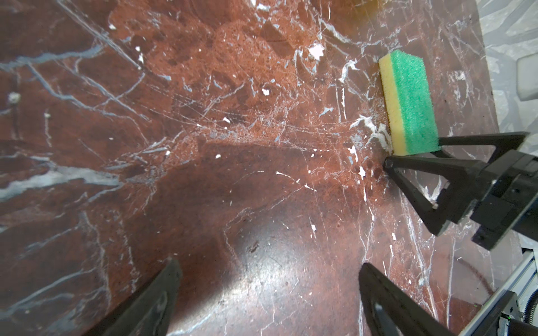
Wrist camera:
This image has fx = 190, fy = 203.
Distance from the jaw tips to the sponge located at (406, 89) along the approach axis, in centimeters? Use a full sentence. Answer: Along the tool axis, the sponge located at (406, 89) sits beyond the tool tip by 17.5 cm.
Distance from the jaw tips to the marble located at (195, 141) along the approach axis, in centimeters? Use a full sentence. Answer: Along the tool axis, the marble located at (195, 141) sits beyond the tool tip by 5.6 cm.
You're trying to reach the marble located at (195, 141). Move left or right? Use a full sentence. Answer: With the gripper as reference, the marble located at (195, 141) sits to the left.
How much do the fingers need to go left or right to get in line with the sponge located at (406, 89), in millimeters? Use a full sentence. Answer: To line the gripper up with the sponge located at (406, 89), it needs to move 164 mm to the right.
